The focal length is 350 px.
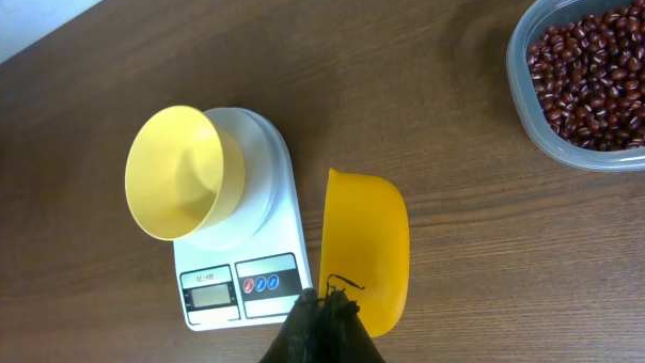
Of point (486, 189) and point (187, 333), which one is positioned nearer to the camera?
point (486, 189)

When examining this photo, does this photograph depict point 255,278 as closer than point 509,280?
No

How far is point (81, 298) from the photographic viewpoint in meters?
0.464

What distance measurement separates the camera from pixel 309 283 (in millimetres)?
315

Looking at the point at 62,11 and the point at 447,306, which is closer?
the point at 447,306

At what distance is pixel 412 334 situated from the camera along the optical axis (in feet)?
0.942

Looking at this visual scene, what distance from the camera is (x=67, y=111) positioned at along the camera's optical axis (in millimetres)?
530

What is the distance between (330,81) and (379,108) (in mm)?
61

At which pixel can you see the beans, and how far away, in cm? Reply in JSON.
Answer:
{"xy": [602, 67], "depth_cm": 21.6}

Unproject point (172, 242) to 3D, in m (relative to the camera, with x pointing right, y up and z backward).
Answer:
(-0.177, -0.072, -0.410)

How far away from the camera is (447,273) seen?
0.924ft

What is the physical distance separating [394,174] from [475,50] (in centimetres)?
12.6

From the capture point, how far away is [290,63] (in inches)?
14.60

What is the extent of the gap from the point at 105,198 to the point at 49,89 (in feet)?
0.796

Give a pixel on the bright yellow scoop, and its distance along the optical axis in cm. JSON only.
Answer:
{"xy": [364, 245], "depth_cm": 11.3}

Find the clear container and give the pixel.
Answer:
(533, 132)

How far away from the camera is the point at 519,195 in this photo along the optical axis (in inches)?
10.49

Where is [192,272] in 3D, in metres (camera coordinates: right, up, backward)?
(-0.135, -0.095, -0.363)

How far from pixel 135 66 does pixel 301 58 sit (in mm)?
262

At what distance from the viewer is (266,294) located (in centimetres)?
32.8
